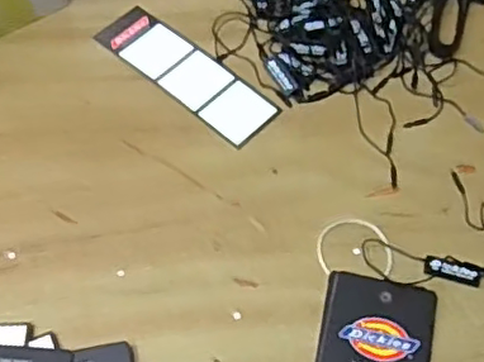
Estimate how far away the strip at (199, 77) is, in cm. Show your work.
Opposite edges: (116, 19), (261, 130)
Actual span: about 10.7 cm
Apparent span = sqrt((261 - 116)^2 + (130 - 19)^2) = 183 px
Focal length: about 720 px
Depth = focal length * actual span / apparent span = 720 * 10.7 / 183 = 42.1 cm
